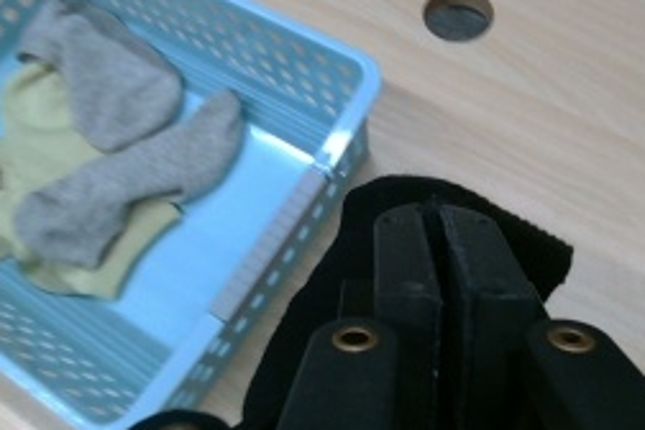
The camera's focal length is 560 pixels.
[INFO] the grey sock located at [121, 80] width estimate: 62 mm
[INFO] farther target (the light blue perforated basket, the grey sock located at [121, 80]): the grey sock
